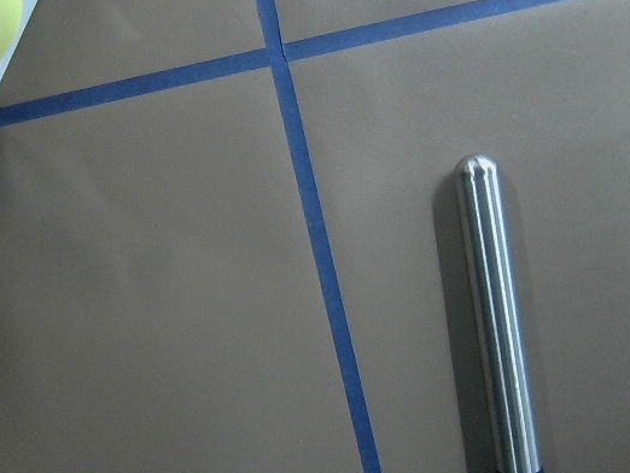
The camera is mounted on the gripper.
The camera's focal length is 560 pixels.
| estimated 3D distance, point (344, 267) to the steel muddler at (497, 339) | 92 millimetres |
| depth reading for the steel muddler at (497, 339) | 303 millimetres |
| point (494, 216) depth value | 297 millimetres |
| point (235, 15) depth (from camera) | 301 millimetres |
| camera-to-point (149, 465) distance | 324 millimetres |
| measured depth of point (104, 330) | 317 millimetres |
